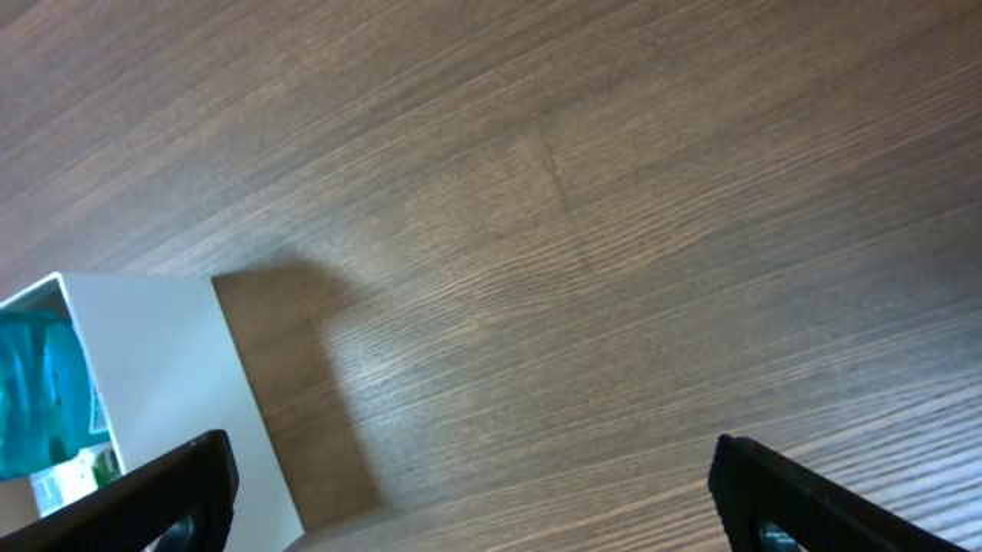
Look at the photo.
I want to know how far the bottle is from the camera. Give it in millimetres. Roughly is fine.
230 millimetres.

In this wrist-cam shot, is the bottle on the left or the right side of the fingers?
Left.

